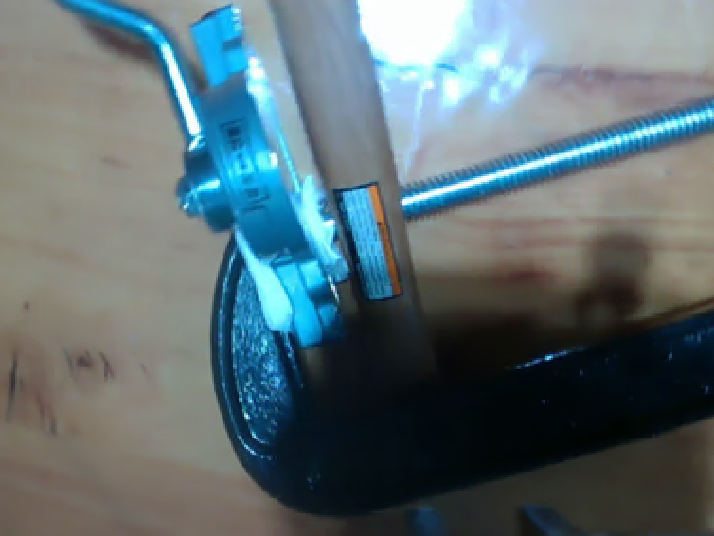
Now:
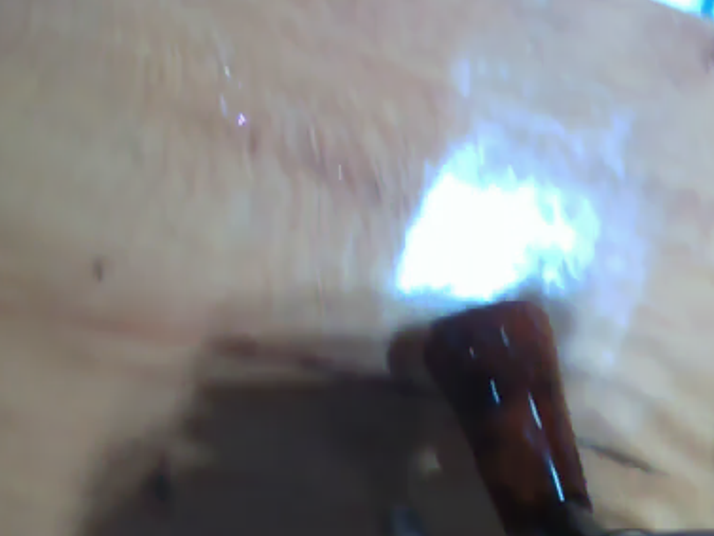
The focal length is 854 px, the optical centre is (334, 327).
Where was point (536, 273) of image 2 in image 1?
out of view
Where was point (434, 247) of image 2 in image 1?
out of view
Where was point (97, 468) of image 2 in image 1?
out of view
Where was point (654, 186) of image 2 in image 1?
out of view
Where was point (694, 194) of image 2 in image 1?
out of view
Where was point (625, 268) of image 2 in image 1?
out of view
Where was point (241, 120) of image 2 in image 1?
out of view
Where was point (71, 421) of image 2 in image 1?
out of view
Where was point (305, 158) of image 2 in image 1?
out of view
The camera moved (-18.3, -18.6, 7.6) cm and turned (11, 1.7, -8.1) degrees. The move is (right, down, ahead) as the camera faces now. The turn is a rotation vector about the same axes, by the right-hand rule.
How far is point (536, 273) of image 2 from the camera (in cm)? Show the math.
In image 1: out of view, so can't triangulate
Depth by eye ~ 33.7 cm
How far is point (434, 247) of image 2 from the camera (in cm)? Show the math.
In image 1: out of view, so can't triangulate
Depth by eye ~ 33.8 cm
